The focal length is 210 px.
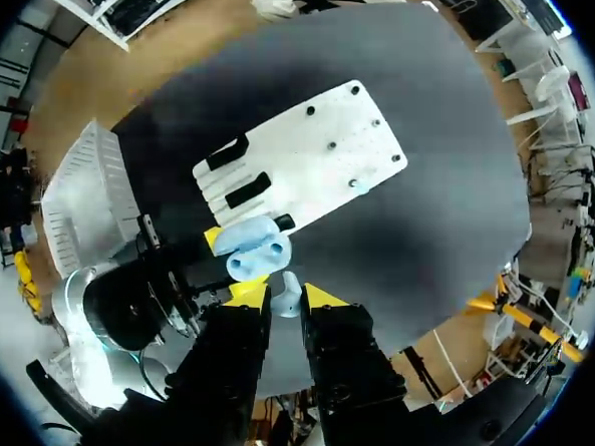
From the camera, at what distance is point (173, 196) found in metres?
0.303

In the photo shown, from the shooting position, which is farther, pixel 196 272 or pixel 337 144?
pixel 196 272

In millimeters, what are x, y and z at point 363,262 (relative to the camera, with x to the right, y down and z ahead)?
(102, 61, 315)

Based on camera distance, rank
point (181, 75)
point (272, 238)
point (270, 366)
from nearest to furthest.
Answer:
point (272, 238) < point (181, 75) < point (270, 366)

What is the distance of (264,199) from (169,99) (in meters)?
0.260

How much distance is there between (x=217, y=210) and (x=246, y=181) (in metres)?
0.062

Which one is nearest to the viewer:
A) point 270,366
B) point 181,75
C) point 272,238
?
point 272,238

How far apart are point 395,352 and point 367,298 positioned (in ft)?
0.546

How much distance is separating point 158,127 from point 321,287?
389 millimetres

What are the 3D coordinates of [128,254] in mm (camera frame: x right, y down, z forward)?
(-328, 67, 317)

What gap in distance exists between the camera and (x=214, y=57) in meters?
0.269

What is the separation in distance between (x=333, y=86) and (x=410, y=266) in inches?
12.49

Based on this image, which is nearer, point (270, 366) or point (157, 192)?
point (157, 192)

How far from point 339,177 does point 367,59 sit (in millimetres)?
224

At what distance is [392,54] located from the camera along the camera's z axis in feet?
0.871

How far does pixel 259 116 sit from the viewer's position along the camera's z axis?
0.939 ft

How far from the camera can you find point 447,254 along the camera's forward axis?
314mm

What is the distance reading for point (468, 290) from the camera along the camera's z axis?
32.6 cm

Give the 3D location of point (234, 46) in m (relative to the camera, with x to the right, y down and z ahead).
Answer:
(-0.111, -0.311, 0.266)

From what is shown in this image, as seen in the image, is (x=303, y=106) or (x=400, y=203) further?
(x=400, y=203)

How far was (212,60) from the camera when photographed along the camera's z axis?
0.887 ft

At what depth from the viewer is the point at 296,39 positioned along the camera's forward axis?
0.869 ft

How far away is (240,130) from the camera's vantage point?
289 mm
